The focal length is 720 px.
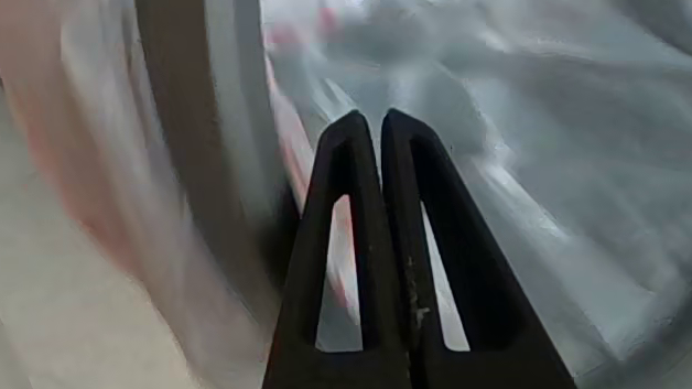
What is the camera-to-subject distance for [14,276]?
0.364m

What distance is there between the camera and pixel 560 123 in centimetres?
25.8

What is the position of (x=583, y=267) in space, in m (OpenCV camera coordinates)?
(0.078, 0.024, 0.241)

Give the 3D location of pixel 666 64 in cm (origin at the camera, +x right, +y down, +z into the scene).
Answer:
(11.2, -4.6, 25.7)

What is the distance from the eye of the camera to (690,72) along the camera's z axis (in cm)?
25.6

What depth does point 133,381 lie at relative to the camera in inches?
16.81

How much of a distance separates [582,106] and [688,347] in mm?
87

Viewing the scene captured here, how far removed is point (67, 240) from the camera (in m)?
0.378

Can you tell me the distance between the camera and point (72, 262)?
15.07 inches

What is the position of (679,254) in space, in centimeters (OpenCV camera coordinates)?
(11.0, 1.9, 24.4)

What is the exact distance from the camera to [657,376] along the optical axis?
21.5cm

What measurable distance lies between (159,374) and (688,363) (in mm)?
313

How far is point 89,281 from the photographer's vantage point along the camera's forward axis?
0.393 metres

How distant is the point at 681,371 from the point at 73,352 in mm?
311

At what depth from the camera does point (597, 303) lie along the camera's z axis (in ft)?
0.767
